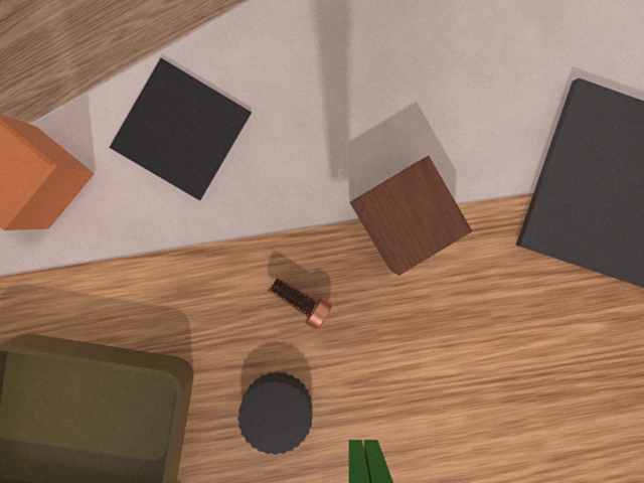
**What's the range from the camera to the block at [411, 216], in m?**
Roughly 0.202 metres.

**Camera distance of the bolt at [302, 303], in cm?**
Around 21.7 centimetres.

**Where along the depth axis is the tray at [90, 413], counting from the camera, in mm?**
Estimated at 224 millimetres.

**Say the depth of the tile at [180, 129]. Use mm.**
Its depth is about 220 millimetres.

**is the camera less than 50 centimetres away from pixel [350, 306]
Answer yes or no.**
Yes.

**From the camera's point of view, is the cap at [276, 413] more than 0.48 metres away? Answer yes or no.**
No.

